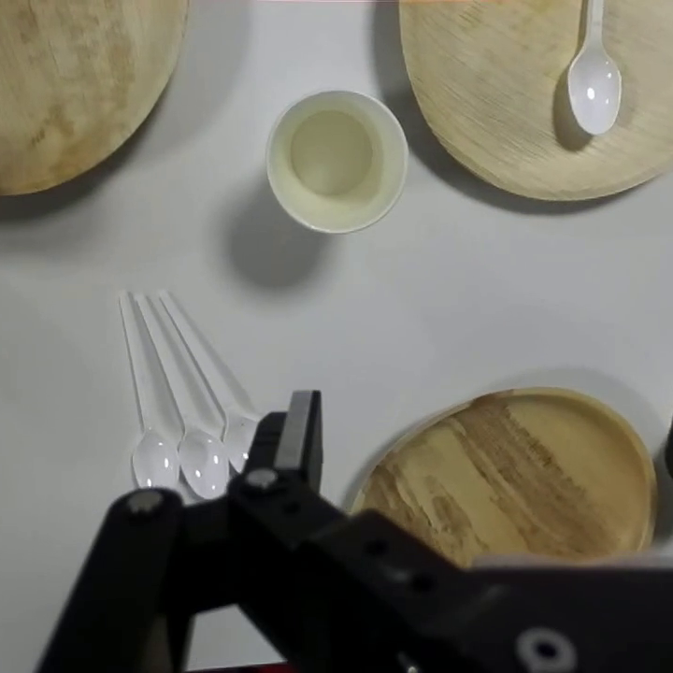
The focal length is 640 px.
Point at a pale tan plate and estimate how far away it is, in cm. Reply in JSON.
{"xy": [519, 478], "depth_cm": 52.6}
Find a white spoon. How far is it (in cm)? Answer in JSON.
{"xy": [594, 76], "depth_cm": 42.1}
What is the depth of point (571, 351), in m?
0.499
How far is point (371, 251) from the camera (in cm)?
45.9
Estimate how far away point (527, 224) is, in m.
0.462
